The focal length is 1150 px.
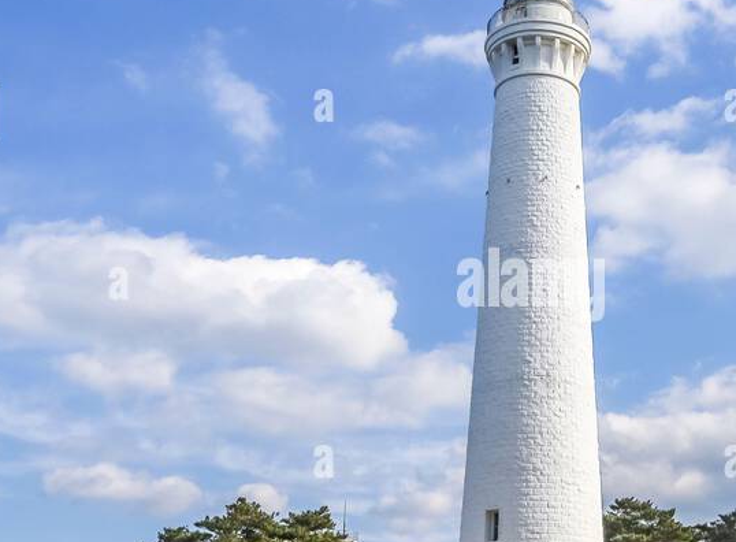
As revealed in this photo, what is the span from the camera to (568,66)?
30.2 meters

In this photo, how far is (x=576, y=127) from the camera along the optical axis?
29.8 metres

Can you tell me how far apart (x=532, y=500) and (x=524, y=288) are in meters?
5.22

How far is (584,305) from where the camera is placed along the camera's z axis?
2856 cm

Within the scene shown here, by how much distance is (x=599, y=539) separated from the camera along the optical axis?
89.3 ft

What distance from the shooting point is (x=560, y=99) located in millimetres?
29676

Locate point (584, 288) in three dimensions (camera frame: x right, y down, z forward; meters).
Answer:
(5.51, 0.42, 28.73)

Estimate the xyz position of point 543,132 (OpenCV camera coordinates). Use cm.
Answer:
(451, -353, 2918)

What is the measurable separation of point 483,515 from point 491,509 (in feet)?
0.95

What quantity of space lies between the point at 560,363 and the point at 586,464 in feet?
8.37

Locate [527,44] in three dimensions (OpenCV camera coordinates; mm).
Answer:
(4178, -5859, 29923)

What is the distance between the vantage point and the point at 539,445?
2709 centimetres

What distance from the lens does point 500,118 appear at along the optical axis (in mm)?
29974

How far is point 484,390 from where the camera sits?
2814cm

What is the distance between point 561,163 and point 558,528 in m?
9.19

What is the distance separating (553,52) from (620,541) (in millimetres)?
19784

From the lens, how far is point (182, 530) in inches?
1442
